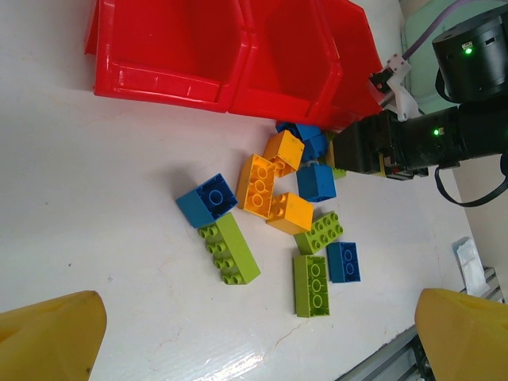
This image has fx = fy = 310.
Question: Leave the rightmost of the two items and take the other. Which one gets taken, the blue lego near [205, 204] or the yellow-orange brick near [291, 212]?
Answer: The blue lego

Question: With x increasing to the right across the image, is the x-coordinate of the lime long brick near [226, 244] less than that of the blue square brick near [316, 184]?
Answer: Yes

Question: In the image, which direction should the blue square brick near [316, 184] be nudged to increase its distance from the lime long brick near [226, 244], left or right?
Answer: Right

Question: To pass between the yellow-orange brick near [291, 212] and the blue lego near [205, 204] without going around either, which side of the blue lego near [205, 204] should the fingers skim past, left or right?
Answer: Right

